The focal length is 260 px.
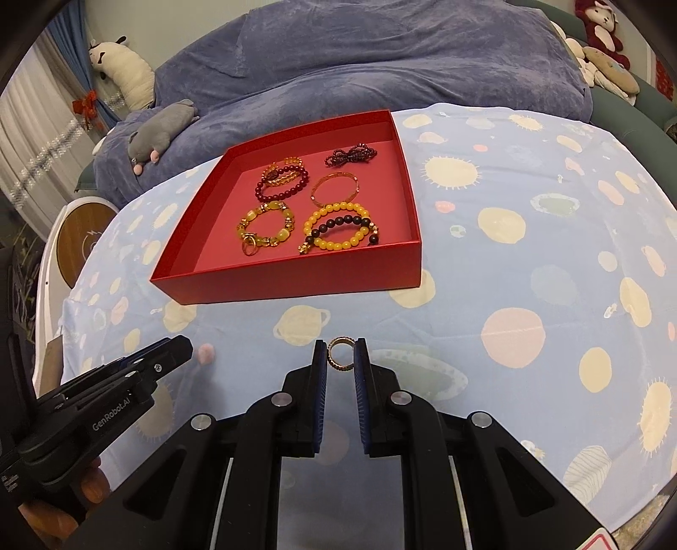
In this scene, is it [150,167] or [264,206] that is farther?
[150,167]

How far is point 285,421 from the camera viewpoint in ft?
0.239

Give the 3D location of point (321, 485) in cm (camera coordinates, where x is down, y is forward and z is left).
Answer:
(12.6, 12.9, 1.2)

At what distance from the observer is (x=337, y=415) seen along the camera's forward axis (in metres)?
0.154

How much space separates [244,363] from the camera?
19.0 cm

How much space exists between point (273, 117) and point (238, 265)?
0.797 meters

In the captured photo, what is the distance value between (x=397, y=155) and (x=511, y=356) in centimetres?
24.3

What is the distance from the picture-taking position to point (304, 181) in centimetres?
29.3

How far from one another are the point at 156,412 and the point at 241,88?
1408 millimetres

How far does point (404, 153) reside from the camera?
29.0 cm

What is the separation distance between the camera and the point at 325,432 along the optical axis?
149mm

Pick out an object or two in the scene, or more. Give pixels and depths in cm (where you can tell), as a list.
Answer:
- small gold ring [340, 354]
- red open box [295, 275]: 18.3 cm
- thin gold bangle [334, 188]
- grey plush toy [163, 128]: 82.2 cm
- dark bead bow [350, 155]: 29.9 cm

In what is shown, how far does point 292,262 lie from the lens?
0.169m

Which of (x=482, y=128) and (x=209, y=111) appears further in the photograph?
(x=209, y=111)

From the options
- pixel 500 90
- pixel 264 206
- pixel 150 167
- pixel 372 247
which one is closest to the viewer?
pixel 372 247

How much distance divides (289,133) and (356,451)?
366mm

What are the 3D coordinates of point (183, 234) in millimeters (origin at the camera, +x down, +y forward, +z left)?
(-56, 252, 174)

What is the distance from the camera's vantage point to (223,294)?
0.215 meters
